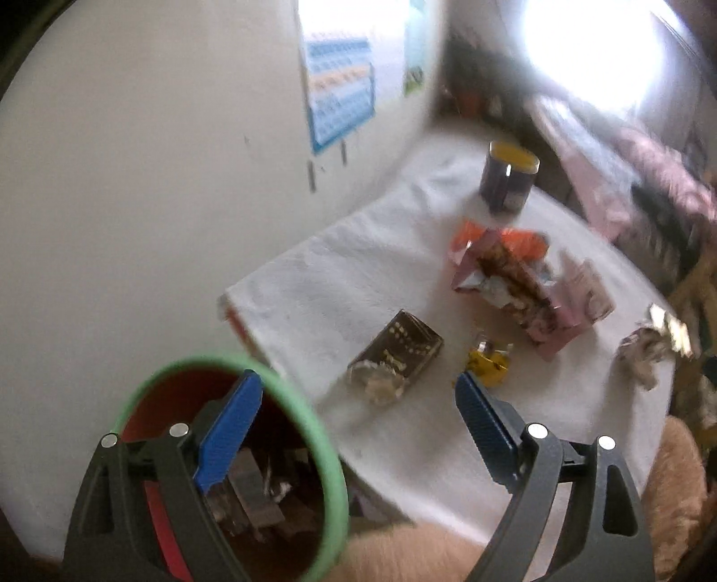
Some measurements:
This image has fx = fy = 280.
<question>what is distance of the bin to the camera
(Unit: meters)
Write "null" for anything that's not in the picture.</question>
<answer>0.17</answer>
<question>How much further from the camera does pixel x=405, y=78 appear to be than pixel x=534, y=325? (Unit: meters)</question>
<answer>0.68</answer>
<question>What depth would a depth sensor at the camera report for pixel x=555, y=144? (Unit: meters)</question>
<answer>0.78</answer>
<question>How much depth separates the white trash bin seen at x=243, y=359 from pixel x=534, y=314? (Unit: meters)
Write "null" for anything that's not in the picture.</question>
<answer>null</answer>
